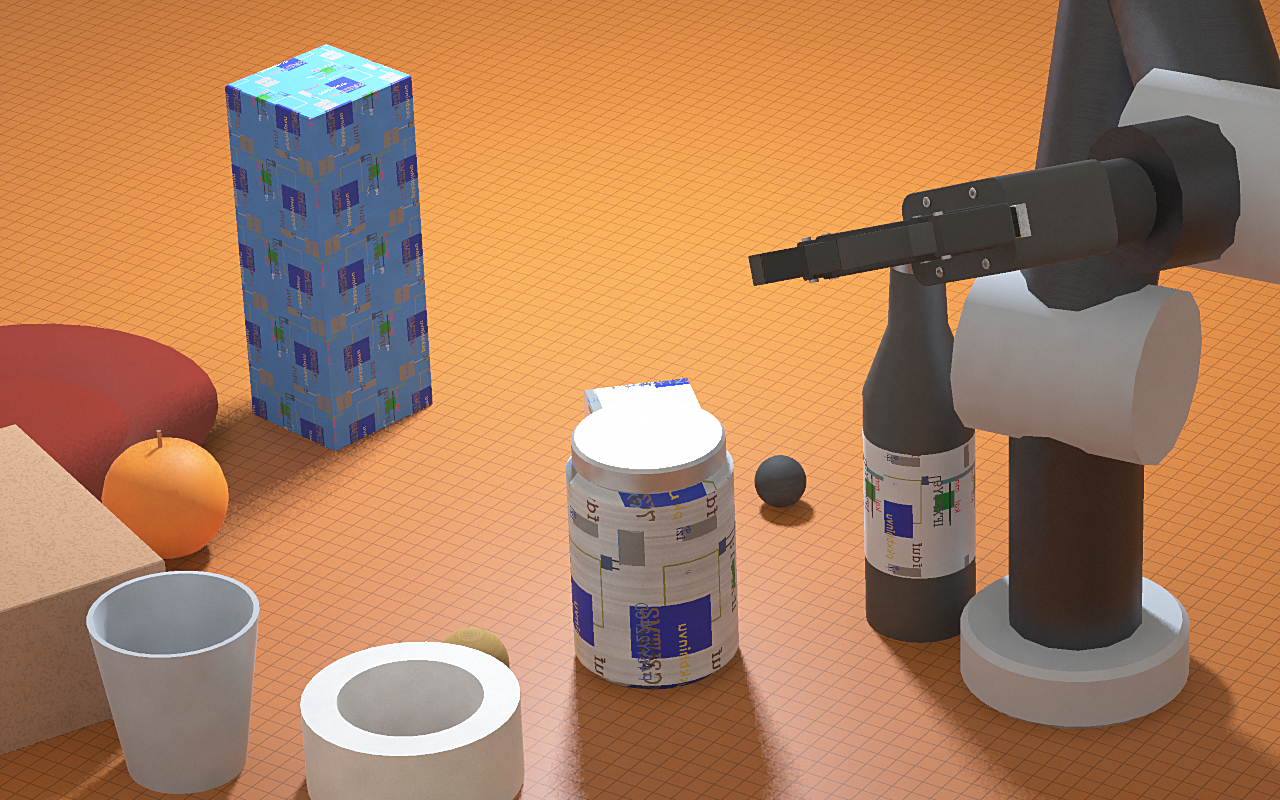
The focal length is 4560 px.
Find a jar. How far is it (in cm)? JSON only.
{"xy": [652, 544], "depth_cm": 238.1}
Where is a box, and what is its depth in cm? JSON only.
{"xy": [330, 245], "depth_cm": 262.6}
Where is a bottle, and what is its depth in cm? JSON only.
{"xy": [917, 473], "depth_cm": 241.4}
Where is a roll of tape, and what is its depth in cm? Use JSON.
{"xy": [413, 726], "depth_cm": 239.0}
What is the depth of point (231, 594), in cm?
236.9
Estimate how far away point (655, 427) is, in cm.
240.7
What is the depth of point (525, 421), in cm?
270.8
